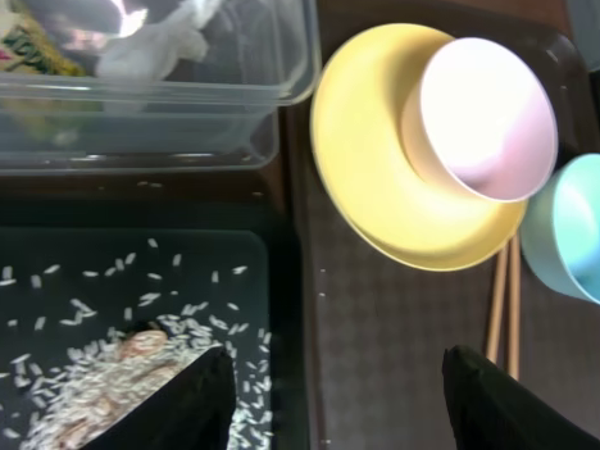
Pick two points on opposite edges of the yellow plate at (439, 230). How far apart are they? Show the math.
Real size: about 18.0 cm
Edges: (355, 37), (458, 268)
Size in the image = sqrt((458 - 355)^2 + (268 - 37)^2) = 253 px
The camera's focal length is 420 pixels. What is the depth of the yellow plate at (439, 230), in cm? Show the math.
Depth = focal length * real size / size in the image = 420 * 18.0 / 253 = 29.9 cm
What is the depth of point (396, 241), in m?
0.299
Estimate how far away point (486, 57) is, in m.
0.308
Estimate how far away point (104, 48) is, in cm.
24.4
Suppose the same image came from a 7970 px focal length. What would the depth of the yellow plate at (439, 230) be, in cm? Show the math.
Depth = focal length * real size / size in the image = 7970 * 18.0 / 253 = 567.0 cm
